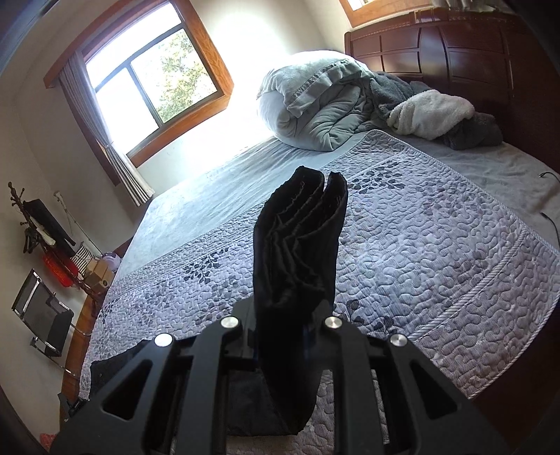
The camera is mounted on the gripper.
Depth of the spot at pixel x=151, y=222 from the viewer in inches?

roughly 48.7 inches

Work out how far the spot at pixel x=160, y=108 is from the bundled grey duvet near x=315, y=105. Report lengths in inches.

roughly 70.3 inches

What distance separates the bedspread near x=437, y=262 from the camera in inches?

roughly 12.6 inches

